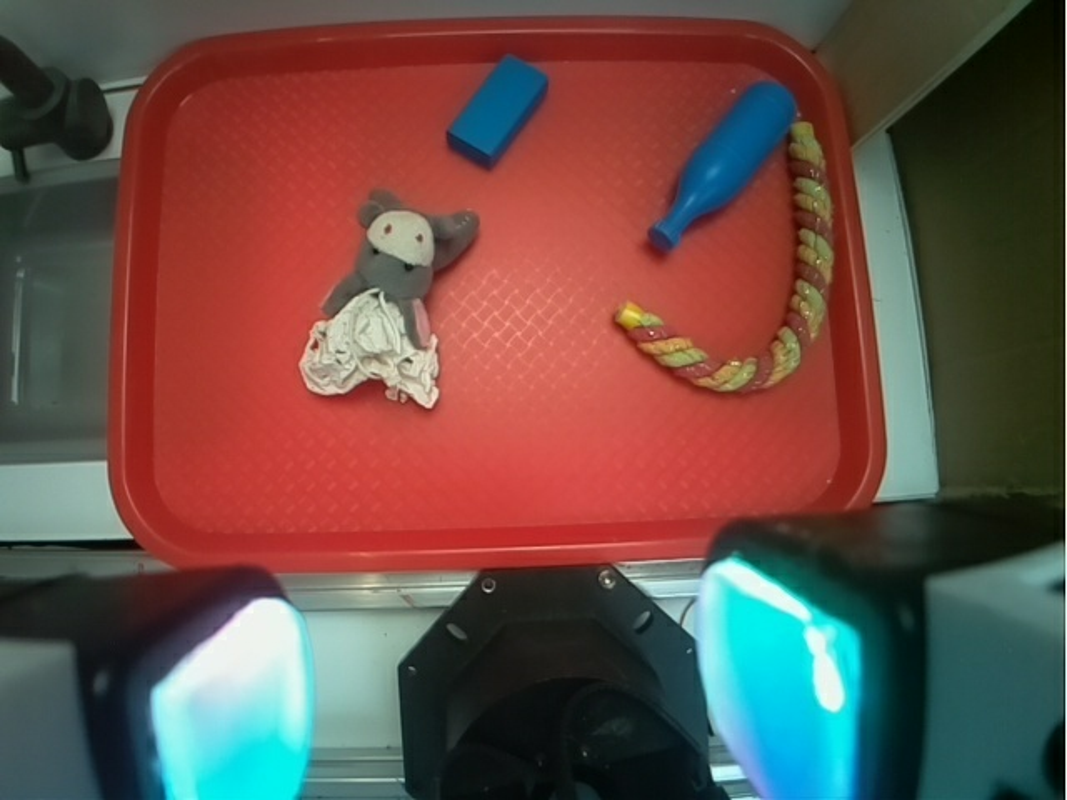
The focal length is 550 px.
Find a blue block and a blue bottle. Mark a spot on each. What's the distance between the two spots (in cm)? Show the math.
Blue block: pixel (495, 112), depth ≈ 29.3 cm
Blue bottle: pixel (724, 162), depth ≈ 27.4 cm
Gap across the image ≈ 12.2 cm
Depth gap = 29.3 - 27.4 = 1.9 cm
Distance = sqrt(gap across the image^2 + depth gap^2) = sqrt(12.2^2 + 1.9^2) = 12.3 cm
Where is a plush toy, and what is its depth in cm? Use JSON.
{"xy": [399, 252], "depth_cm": 25.2}
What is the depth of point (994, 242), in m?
0.26
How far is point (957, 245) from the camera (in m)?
0.28
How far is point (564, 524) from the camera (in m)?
0.29
